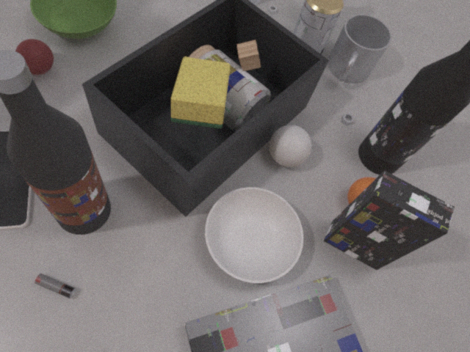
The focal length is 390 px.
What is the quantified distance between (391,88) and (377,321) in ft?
1.439

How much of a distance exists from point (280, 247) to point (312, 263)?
54 mm

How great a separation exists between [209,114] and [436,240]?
16.24 inches

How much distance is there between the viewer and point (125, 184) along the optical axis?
1.955 feet

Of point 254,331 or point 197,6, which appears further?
point 197,6

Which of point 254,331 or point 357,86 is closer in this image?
point 254,331

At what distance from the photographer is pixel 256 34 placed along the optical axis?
0.663 meters

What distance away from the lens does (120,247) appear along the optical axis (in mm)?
552

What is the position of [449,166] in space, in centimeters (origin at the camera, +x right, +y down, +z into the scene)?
(37.7, -1.6, 69.3)

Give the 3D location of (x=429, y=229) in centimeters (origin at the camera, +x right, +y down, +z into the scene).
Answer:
(22.0, 6.1, 44.5)

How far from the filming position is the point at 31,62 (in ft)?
2.037

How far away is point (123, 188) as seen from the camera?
593 mm

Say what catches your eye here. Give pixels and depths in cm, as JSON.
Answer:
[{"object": "bowl", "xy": [74, 16], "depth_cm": 72.6}, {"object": "sponge", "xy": [200, 92], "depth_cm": 51.2}]

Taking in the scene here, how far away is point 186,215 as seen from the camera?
1.924 ft

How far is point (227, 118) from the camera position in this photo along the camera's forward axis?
2.012ft

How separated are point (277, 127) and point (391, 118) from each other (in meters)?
0.174

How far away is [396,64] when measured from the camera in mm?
790

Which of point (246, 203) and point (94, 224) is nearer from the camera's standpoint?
point (94, 224)
